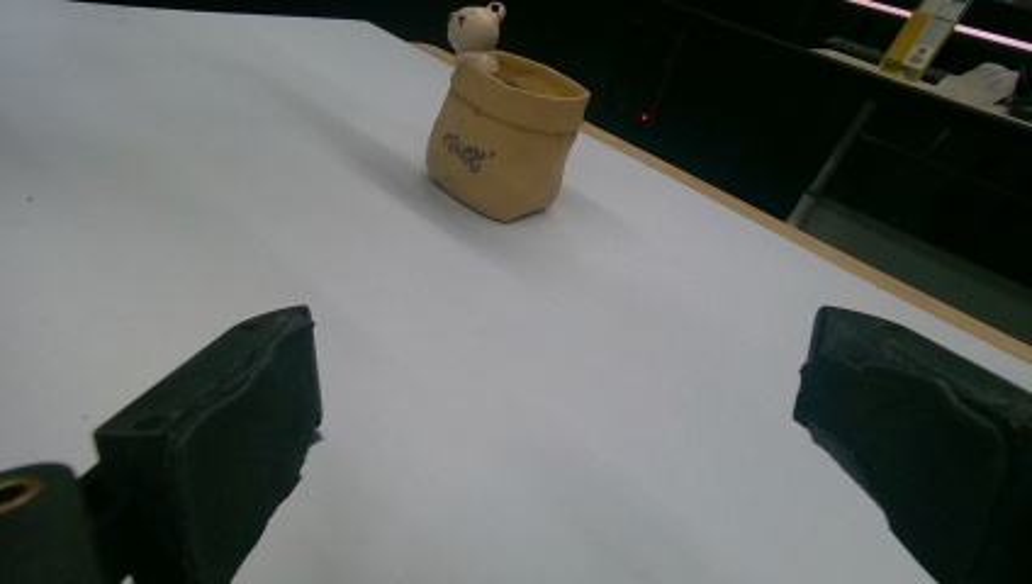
Prompt: Let me know whether the small tan pouch-shaped holder at [509, 115] exceeds 5 cm in width. Yes or no?
Response: Yes.

Prompt: Which has the larger distance to the camera, the small tan pouch-shaped holder at [509, 115] or the bottle at [930, 25]?
Response: The bottle.

